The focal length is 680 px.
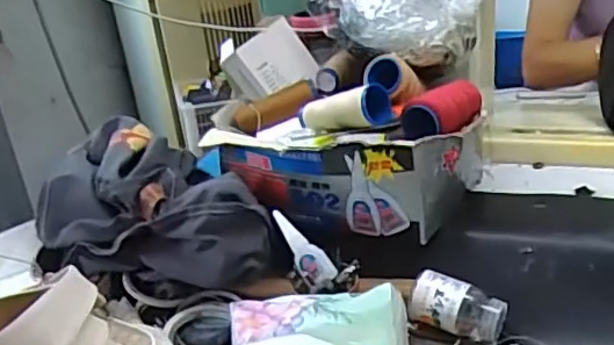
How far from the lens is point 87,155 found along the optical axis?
0.85m

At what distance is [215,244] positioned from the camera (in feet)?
2.17

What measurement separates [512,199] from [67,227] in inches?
19.50

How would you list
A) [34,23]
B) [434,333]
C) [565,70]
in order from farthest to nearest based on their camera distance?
[34,23]
[565,70]
[434,333]

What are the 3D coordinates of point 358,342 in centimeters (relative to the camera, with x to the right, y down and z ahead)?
(4.1, 13.4, 53.6)

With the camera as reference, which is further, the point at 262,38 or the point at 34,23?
the point at 34,23

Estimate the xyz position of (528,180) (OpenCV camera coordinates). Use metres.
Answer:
(0.263, 0.010, 0.792)

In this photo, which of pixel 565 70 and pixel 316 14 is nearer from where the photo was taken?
pixel 316 14

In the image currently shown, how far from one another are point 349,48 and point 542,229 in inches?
12.41

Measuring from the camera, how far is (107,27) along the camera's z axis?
7.102 feet

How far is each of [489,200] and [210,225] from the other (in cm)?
32.1

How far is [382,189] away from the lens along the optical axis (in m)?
0.67

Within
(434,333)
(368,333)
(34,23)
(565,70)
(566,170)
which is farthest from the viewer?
(34,23)

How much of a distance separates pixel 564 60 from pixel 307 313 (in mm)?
843

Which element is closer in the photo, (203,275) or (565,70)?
(203,275)

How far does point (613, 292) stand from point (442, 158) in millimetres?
204

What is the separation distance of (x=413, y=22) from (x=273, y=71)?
181mm

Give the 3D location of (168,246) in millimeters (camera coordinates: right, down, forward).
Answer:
(-142, 77, 706)

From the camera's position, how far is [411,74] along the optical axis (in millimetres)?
781

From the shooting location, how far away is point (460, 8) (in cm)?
77.2

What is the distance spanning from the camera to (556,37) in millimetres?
1190

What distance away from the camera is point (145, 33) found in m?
2.10

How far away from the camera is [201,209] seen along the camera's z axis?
2.157ft
